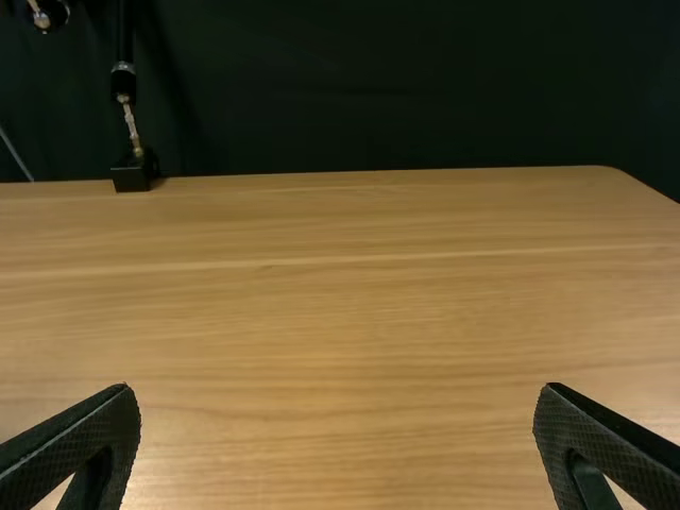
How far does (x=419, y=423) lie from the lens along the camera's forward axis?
0.848 ft

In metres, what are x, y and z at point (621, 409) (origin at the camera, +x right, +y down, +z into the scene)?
(0.186, 0.099, 0.264)

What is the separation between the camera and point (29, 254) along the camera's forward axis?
431 mm

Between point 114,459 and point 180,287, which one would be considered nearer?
point 114,459

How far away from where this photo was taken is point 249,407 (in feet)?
0.89

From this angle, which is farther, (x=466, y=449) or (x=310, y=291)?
(x=310, y=291)

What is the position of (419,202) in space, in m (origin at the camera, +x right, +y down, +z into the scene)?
(0.108, -0.069, 0.520)

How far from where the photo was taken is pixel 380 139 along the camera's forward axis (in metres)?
0.67

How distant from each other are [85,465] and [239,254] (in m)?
0.35

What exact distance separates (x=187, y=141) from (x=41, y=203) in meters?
0.23

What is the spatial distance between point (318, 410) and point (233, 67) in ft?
1.77

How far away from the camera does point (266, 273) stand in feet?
1.30

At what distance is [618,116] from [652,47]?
9.8 cm

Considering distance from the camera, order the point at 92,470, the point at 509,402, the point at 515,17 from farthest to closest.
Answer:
the point at 515,17, the point at 509,402, the point at 92,470

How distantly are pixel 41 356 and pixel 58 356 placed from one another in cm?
1.3

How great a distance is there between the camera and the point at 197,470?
0.23 metres

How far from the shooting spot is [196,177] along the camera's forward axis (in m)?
0.60

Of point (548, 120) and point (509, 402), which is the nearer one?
point (509, 402)

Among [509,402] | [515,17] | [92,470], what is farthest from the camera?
[515,17]

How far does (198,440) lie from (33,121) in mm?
656

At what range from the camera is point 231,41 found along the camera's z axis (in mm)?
600

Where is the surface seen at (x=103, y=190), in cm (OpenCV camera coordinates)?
(-31.6, -9.1, 56.4)

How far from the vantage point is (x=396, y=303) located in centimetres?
35.7
